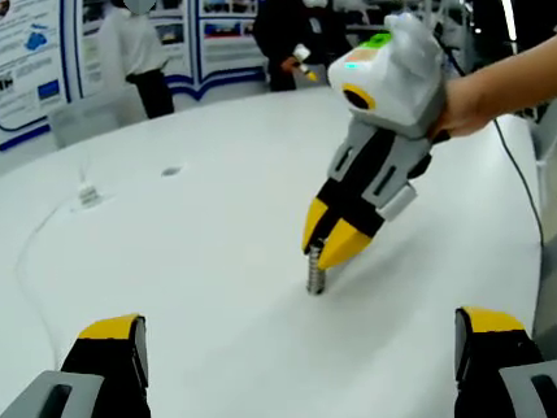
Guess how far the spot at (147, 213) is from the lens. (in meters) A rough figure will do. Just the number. 0.38
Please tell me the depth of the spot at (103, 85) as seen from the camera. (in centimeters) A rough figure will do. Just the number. 107
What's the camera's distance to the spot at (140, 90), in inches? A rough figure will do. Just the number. 45
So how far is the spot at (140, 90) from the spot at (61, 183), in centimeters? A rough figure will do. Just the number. 86
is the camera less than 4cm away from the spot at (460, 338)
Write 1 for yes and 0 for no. 0
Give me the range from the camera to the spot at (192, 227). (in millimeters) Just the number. 353
